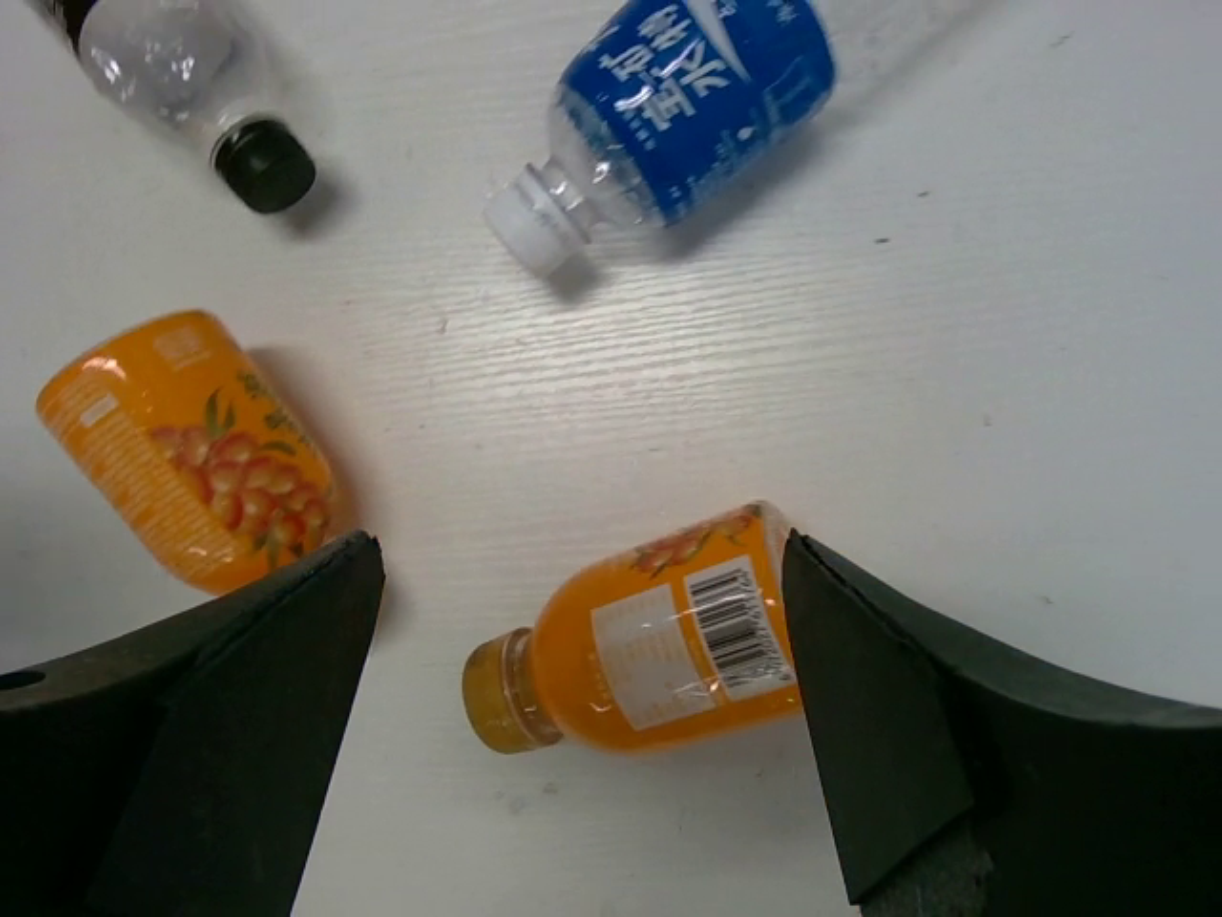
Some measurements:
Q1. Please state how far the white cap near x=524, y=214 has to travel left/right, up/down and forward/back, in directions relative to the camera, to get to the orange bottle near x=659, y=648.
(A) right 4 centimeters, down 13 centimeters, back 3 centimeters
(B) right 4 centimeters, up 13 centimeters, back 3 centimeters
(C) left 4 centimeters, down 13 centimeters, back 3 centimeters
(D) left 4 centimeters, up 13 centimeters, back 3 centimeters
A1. (A) right 4 centimeters, down 13 centimeters, back 3 centimeters

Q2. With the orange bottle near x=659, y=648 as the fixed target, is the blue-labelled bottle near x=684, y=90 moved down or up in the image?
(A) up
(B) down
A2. (B) down

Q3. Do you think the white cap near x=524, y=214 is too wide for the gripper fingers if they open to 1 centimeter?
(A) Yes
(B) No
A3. (A) Yes

